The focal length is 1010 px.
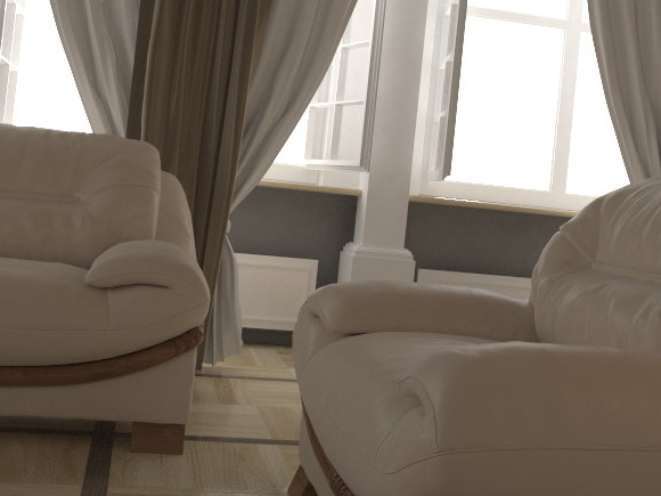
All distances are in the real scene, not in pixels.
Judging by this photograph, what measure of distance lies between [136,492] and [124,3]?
224 centimetres

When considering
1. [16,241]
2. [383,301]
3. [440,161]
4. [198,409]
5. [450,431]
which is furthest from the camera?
[440,161]

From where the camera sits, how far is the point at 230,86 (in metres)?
4.13

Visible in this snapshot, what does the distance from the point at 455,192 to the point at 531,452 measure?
392cm

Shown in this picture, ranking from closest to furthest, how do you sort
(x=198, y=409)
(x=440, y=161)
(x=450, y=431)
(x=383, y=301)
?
(x=450, y=431) < (x=383, y=301) < (x=198, y=409) < (x=440, y=161)

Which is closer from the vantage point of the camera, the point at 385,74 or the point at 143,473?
the point at 143,473

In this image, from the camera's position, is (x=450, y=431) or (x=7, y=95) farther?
(x=7, y=95)

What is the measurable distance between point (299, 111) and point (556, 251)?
2.04 m

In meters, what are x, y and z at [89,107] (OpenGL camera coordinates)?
(-0.98, 0.57, -4.11)

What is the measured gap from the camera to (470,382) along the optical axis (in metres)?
1.44

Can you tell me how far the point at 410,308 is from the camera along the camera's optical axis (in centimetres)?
238

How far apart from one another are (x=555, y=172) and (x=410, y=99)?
3.60ft

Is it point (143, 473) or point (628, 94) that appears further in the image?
point (628, 94)

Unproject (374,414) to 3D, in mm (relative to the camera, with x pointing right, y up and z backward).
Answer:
(76, -283, -1750)

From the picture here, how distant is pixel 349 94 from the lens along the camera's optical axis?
5014 millimetres

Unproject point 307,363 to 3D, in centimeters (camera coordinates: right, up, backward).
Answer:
(-5, -27, -238)

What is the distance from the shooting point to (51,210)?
3.30 metres

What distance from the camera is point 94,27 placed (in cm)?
405

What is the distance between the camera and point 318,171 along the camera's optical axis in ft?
16.9

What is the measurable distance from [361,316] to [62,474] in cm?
89

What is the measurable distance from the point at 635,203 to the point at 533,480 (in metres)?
1.05

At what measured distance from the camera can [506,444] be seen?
55.1 inches

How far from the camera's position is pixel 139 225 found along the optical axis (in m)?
3.35
